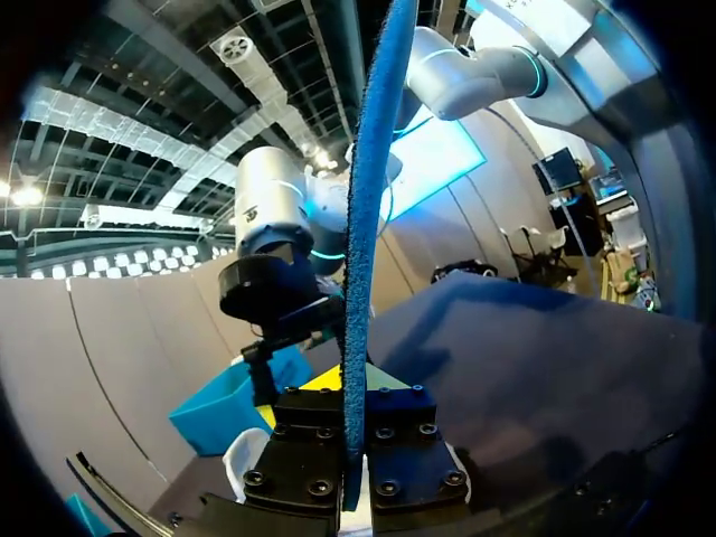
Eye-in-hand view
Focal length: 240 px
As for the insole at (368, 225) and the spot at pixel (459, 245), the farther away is the spot at pixel (459, 245).
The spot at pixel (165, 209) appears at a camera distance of 4.1 m.
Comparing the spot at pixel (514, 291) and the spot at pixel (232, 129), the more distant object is the spot at pixel (232, 129).
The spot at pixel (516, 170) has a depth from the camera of 1.8 m.
